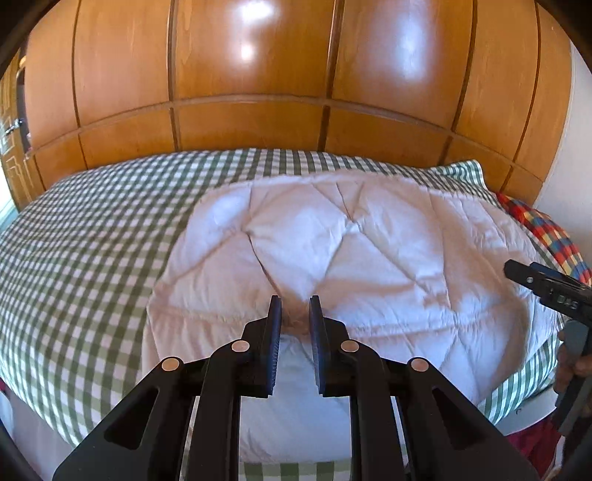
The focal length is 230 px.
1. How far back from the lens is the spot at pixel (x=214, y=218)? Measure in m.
0.20
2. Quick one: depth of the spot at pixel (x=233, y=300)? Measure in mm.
142
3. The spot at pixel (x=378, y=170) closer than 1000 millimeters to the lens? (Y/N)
Y
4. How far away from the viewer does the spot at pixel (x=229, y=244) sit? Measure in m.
0.18
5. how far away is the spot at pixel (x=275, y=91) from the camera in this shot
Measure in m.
0.46
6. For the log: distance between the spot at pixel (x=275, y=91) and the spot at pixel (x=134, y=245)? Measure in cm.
46
